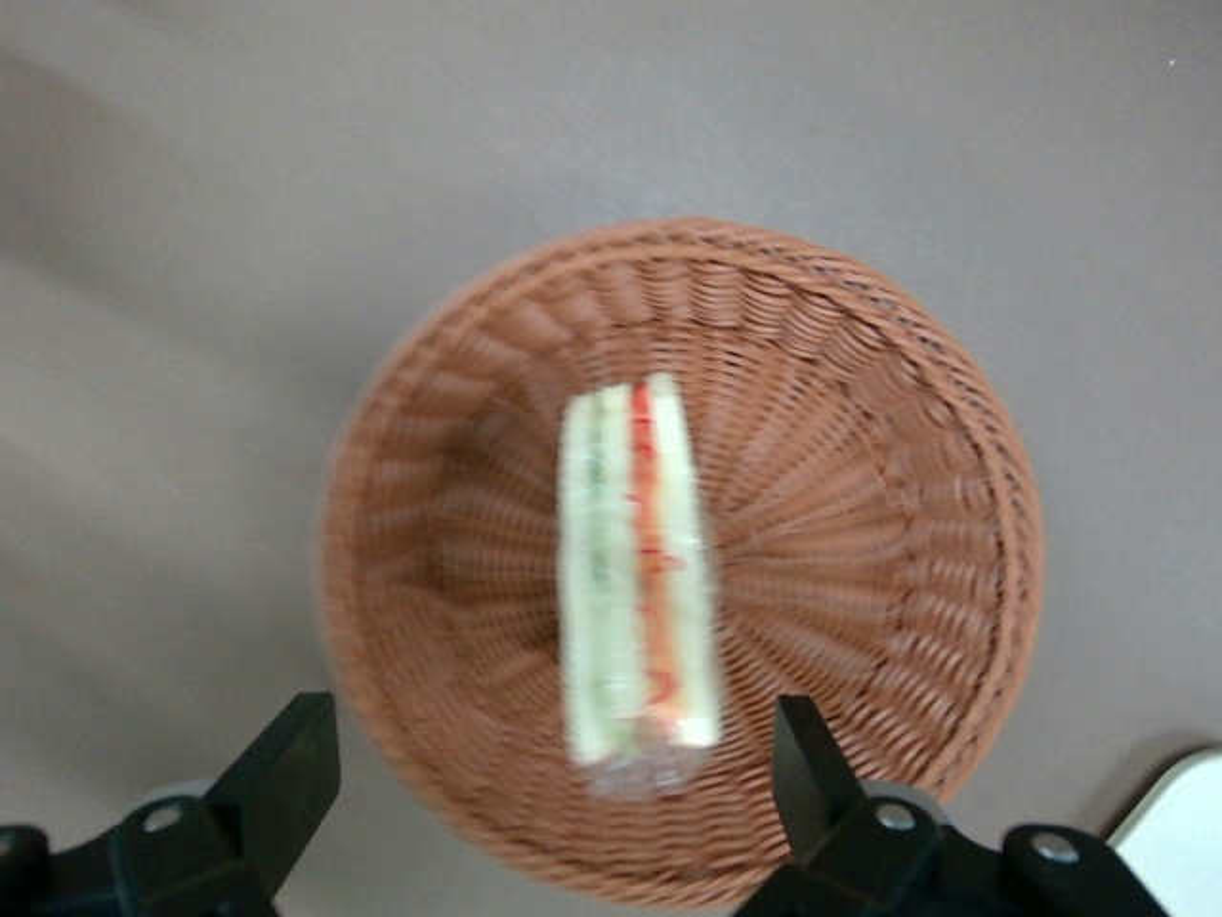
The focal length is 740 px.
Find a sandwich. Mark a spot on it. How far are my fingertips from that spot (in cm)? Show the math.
Where the fingertips would meet: at (561, 705), depth: about 16.3 cm
Sandwich: at (642, 574), depth: about 25.8 cm
Ahead = object depth - fingertip depth = 25.8 - 16.3 = 9.5 cm
Right of the fingertips: about 2.1 cm
Down from the fingertips: about -1.6 cm
Distance = sqrt(ahead^2 + right^2 + down^2) = sqrt(9.5^2 + 2.1^2 + (-1.6)^2) = 9.9 cm
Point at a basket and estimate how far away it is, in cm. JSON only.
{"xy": [898, 574], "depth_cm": 33.4}
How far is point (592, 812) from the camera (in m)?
0.347
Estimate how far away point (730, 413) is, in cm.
32.8
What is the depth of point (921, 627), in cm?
32.8
